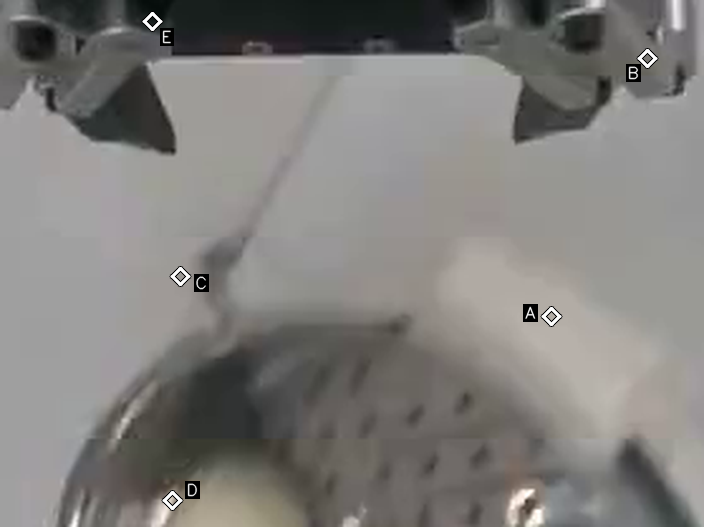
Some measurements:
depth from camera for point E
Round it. Approx. 13 cm
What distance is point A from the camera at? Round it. Approx. 27 cm
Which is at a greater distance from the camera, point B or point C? Point C
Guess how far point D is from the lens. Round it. Approx. 37 cm
